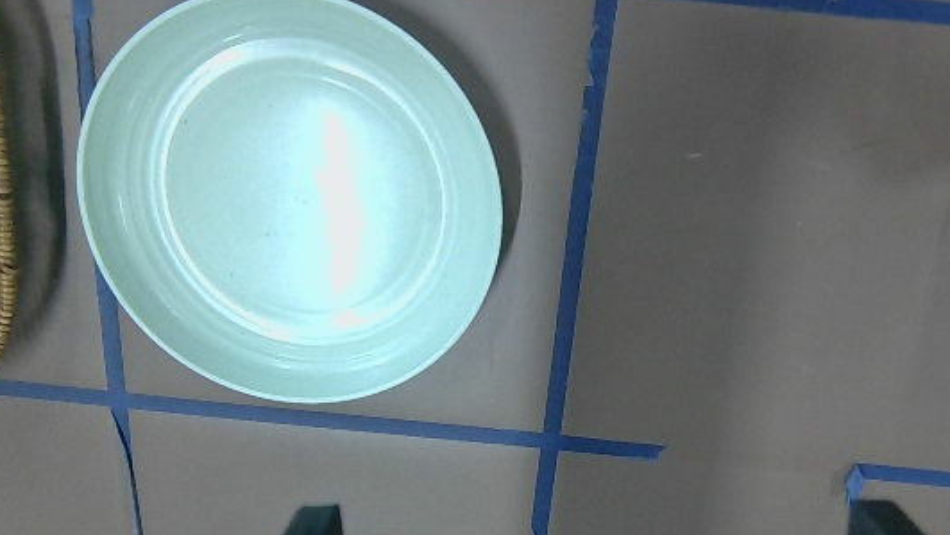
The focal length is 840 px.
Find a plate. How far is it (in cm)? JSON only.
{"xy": [290, 201], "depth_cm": 40.2}
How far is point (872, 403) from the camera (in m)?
0.443
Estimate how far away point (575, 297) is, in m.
0.424
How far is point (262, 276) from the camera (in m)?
0.416
